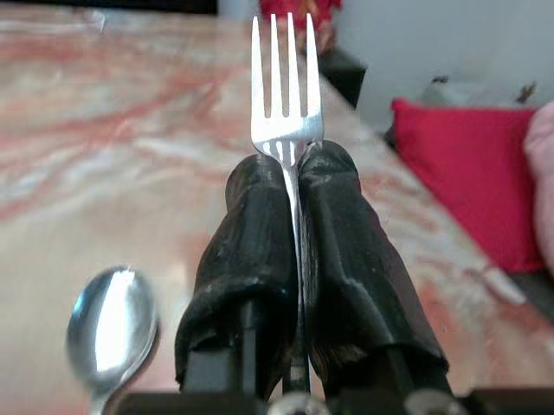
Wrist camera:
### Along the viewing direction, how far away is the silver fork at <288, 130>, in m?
0.11 m

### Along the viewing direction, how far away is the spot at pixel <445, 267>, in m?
0.24 m

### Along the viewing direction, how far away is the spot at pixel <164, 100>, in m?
0.38 m

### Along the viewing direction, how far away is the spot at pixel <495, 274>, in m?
0.24 m

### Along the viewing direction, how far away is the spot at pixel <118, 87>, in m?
0.39 m

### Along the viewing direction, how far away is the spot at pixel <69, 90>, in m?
0.38 m

